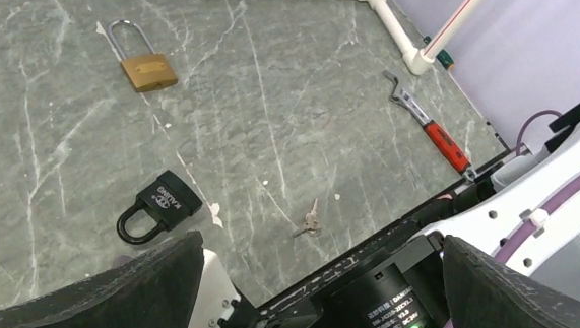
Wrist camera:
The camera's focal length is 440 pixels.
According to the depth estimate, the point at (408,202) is 67.0 centimeters from the camera.
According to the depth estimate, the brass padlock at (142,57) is 60.2 centimeters from the camera.
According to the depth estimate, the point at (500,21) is 83.4 centimeters from the camera.
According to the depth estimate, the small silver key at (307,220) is 58.4 centimeters from the camera.
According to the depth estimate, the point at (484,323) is 9.8 centimeters from the camera.
